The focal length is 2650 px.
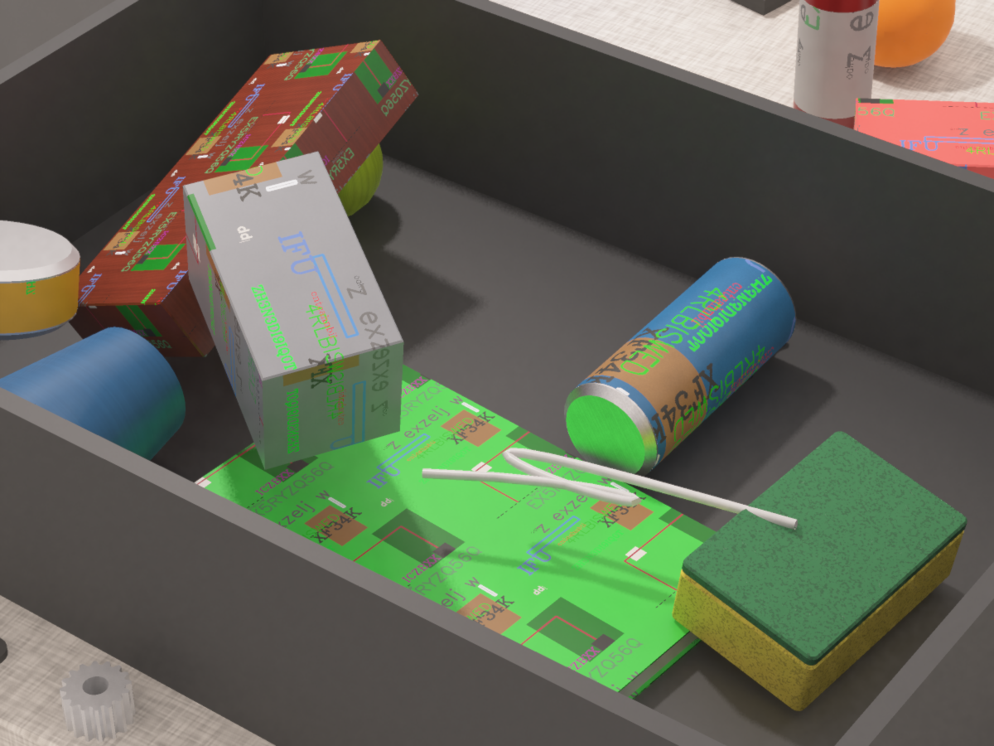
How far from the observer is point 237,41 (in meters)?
1.492

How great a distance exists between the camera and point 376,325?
1162mm

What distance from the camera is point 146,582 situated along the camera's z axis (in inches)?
44.65

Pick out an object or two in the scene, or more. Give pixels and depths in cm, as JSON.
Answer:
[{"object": "box", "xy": [247, 133], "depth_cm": 134.3}]

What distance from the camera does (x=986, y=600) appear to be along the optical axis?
102.8cm

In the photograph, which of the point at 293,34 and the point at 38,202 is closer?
the point at 38,202

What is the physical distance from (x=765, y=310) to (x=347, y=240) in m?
0.229

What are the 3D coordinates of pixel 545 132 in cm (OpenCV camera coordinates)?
(2.6, -12.8, 141.3)

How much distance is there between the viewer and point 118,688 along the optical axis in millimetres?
1140

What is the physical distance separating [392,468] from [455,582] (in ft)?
0.283

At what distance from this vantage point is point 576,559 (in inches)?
47.52

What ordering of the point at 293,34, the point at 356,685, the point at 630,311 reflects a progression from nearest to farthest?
the point at 356,685 < the point at 630,311 < the point at 293,34

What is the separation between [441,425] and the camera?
1285mm

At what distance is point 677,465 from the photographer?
4.196 feet

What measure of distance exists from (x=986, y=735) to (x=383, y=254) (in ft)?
1.558

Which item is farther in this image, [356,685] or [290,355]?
[290,355]

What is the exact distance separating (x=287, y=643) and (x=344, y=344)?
0.461 ft

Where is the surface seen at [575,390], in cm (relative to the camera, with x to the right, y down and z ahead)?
(3.7, 0.8, 125.1)
